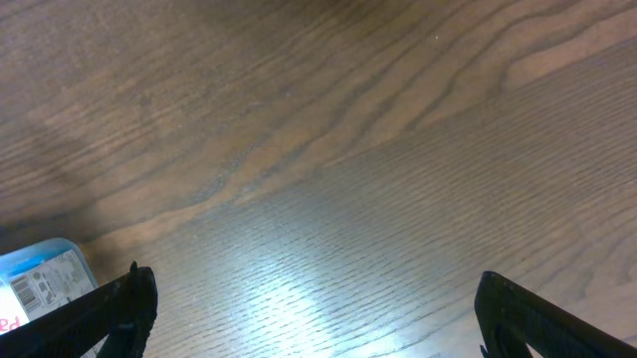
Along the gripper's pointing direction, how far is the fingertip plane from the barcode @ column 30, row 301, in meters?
0.082 m
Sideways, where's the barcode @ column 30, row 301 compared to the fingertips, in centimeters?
18.5 cm left
